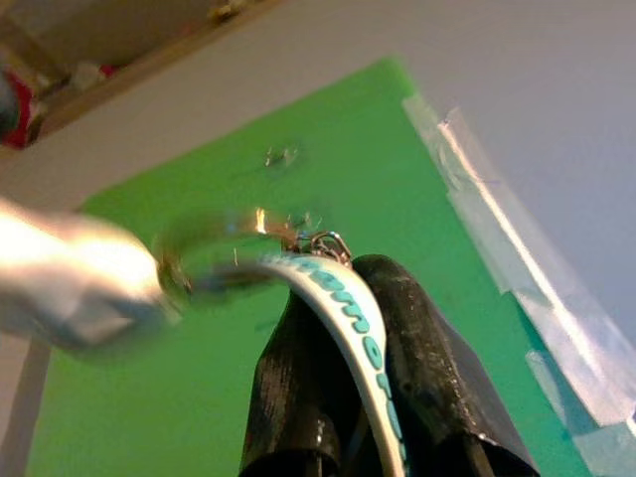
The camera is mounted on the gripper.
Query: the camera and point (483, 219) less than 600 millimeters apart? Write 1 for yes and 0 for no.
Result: 1
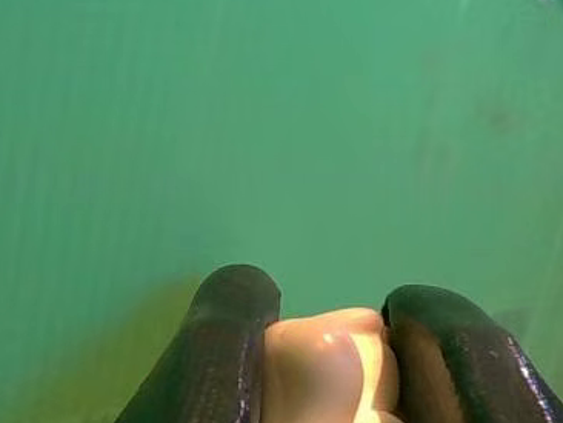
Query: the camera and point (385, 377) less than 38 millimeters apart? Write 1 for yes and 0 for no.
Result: 0
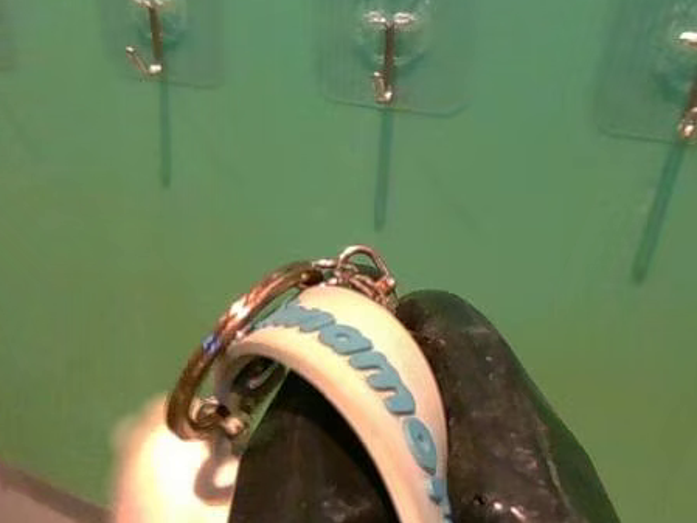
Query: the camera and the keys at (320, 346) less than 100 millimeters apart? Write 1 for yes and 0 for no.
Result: 1
